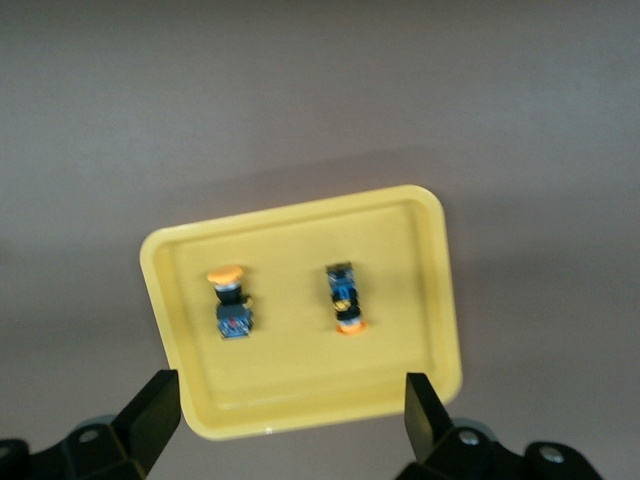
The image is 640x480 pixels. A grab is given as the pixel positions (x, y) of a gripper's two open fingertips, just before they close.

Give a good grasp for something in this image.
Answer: [[211, 303], [259, 295]]

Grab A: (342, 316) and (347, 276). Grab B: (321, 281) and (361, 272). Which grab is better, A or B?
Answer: B

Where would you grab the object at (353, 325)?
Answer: [[323, 300], [366, 293]]

